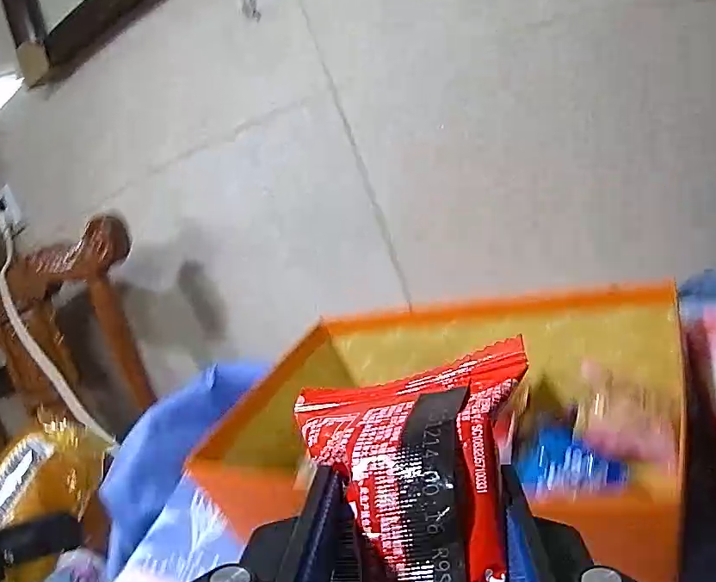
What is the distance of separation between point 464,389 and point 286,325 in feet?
1.931

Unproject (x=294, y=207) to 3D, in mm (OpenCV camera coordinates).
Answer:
(-74, -98, 614)

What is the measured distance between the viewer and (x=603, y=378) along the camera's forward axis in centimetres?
39.1

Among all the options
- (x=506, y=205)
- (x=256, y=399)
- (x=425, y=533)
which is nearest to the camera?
(x=425, y=533)

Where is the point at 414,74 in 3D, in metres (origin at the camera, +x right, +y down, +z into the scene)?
(0.052, -0.219, 0.501)

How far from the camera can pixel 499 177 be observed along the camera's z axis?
517 millimetres

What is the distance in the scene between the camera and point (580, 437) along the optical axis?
0.350m

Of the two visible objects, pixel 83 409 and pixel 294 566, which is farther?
pixel 83 409

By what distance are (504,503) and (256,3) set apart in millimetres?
576

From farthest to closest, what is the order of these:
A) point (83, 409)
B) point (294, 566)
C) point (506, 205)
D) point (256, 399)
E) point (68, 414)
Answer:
point (68, 414)
point (83, 409)
point (506, 205)
point (256, 399)
point (294, 566)

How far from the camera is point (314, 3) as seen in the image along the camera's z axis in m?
0.502

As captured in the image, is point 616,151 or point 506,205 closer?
point 616,151

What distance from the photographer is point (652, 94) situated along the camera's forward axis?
42.4 centimetres

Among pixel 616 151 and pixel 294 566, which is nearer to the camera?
pixel 294 566

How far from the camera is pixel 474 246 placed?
1.832 feet

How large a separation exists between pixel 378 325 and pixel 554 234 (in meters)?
0.206

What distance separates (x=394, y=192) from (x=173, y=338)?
0.429 m

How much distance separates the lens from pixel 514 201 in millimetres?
521

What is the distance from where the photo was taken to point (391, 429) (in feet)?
0.364

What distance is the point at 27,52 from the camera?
0.602m

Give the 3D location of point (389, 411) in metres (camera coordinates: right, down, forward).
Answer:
(0.007, 0.027, 0.118)

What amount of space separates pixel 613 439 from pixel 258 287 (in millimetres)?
480

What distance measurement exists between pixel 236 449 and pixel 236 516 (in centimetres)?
5.8
